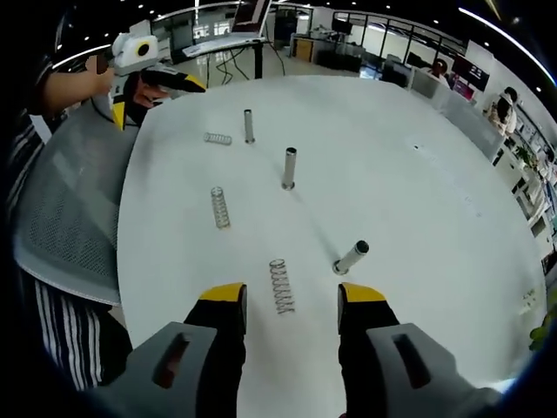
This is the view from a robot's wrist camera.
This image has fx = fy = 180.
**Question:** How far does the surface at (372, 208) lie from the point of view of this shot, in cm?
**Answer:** Approximately 22.1cm

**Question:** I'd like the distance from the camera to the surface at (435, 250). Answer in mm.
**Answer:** Approximately 185mm

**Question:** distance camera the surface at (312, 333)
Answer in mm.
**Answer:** Approximately 136mm

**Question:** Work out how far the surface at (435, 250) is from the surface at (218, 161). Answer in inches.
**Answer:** Approximately 13.4in

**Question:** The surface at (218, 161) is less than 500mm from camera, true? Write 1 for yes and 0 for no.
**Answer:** 1

